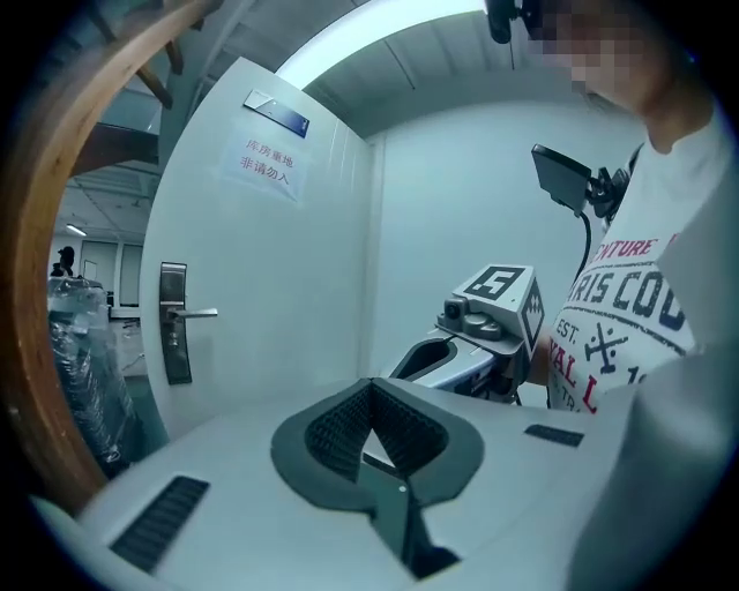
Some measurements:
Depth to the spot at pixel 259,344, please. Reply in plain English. The camera is 53.6 cm from the spot at pixel 259,344.
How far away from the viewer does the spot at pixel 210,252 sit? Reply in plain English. The spot at pixel 210,252 sits about 39.9 cm away.
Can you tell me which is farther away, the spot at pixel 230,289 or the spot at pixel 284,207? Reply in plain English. That would be the spot at pixel 284,207.
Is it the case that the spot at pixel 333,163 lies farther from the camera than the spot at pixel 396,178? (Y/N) N.
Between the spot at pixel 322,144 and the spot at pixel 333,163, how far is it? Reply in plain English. Around 10.3 cm, point to point.
